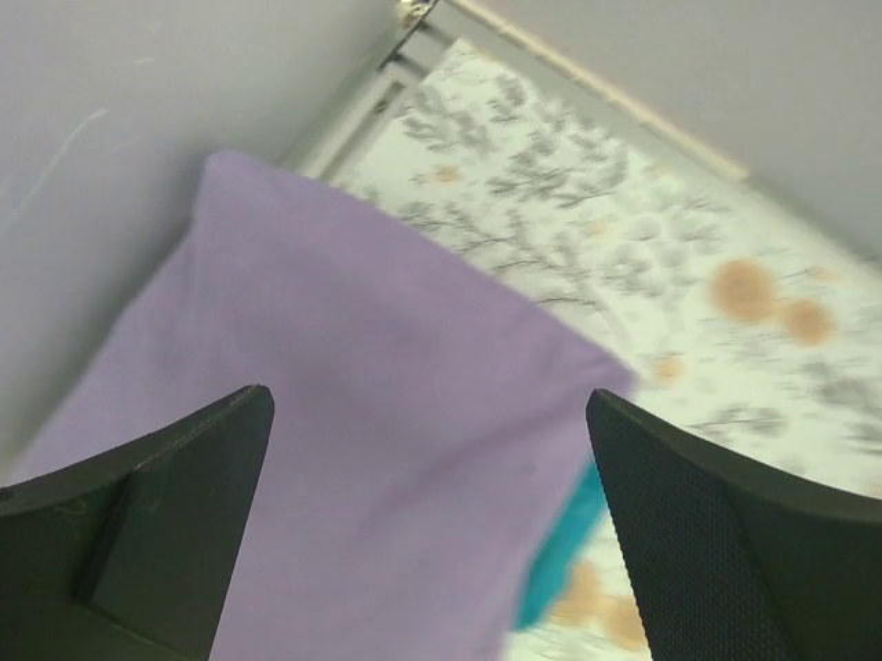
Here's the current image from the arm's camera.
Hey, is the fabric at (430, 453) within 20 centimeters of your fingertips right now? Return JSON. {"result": true}
